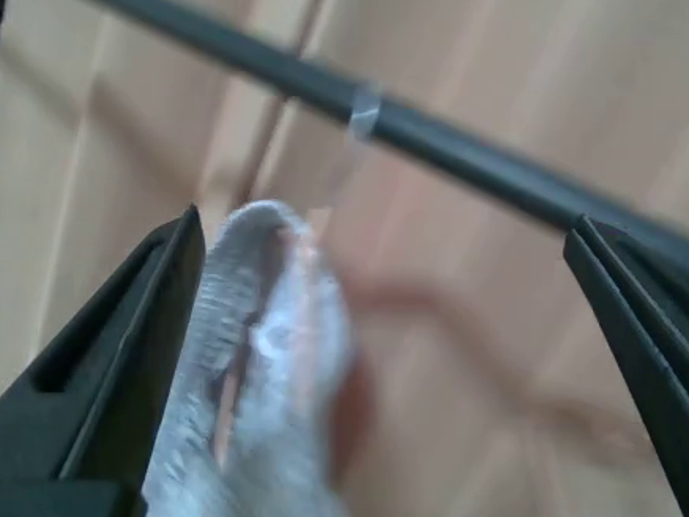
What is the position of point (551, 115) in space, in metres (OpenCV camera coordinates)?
(0.138, -0.096, 0.339)

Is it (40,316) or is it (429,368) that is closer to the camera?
(429,368)

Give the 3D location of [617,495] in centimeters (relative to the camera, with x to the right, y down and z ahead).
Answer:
(21.4, 18.6, 39.6)

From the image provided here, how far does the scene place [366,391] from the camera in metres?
0.456

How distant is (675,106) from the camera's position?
30.4 centimetres

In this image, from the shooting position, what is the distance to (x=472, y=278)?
388 millimetres

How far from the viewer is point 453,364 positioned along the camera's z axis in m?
0.415

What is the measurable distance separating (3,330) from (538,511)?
0.641 meters

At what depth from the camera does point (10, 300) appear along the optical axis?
2.041ft

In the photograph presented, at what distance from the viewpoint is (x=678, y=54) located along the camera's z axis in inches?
11.67

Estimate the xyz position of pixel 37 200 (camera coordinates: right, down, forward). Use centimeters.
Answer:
(-34.1, -6.4, 56.7)

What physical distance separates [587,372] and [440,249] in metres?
0.141

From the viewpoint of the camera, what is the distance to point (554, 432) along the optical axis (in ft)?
1.311

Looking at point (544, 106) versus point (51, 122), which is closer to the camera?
point (544, 106)

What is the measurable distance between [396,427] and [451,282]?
0.487 feet

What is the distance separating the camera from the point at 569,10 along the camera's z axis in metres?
0.317

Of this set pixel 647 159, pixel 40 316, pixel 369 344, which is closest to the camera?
pixel 647 159

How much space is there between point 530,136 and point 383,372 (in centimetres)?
22.5

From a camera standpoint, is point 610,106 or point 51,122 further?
point 51,122

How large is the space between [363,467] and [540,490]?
0.515ft

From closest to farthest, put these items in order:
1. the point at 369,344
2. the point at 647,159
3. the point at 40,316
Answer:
the point at 647,159
the point at 369,344
the point at 40,316

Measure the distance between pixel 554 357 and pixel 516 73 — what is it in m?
0.207

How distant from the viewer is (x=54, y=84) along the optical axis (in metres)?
0.513
